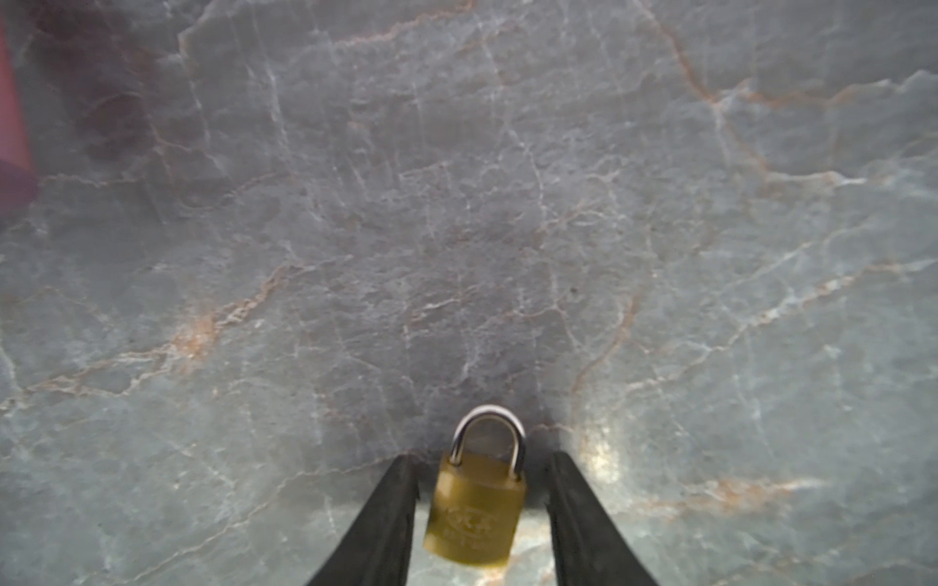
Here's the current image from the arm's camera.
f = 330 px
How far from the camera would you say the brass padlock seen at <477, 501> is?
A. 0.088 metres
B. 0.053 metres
A.

